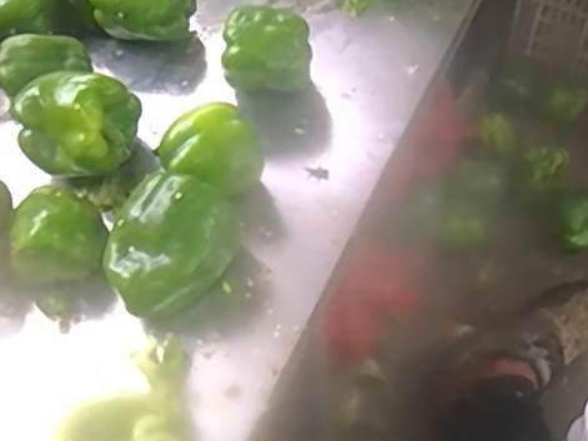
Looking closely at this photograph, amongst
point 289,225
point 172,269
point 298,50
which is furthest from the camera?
point 298,50

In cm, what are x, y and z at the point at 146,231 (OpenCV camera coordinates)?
(-11.5, 0.9, 56.3)

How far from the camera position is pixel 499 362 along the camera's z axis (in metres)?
0.857

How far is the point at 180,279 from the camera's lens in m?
0.559

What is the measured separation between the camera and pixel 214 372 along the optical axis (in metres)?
0.551

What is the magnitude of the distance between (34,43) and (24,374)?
1.047 ft

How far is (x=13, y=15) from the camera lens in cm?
73.4

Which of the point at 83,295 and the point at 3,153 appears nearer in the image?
the point at 83,295

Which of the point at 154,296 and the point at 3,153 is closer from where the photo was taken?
the point at 154,296

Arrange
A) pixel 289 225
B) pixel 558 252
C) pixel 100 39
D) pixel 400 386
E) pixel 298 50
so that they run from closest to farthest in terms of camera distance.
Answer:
pixel 289 225
pixel 298 50
pixel 100 39
pixel 400 386
pixel 558 252

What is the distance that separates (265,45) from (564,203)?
562 mm

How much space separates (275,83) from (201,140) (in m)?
0.136

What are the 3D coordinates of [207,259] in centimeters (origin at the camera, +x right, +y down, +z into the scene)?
(-6.8, 3.1, 56.7)

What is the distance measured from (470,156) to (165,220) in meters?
0.636

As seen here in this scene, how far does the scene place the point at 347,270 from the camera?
2.869ft

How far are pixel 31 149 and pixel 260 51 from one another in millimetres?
224

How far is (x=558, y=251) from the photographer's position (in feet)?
3.344

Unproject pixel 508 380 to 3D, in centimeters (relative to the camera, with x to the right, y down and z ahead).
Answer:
(25.8, 19.2, 83.4)

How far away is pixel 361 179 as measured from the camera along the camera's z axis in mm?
651

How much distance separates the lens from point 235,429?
0.524 m

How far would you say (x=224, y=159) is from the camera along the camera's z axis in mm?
613

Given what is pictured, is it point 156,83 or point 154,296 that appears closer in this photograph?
point 154,296

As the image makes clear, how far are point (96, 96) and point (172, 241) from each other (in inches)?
6.37
